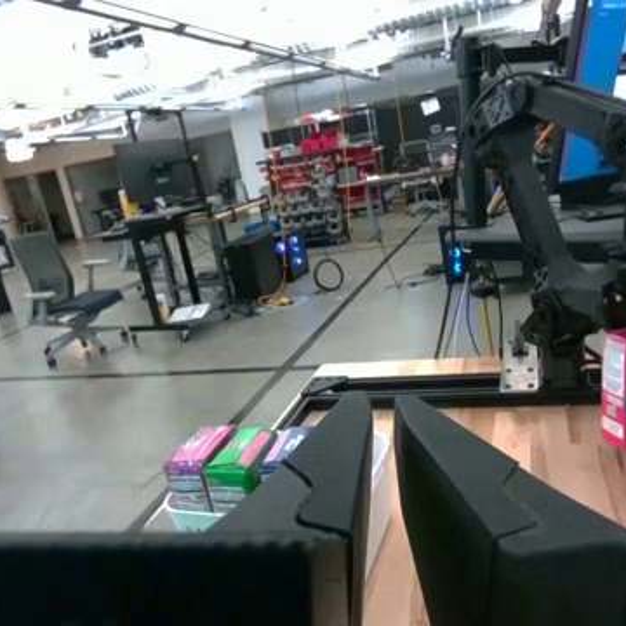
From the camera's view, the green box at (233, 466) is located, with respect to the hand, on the left.
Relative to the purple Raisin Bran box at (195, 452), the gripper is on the right.
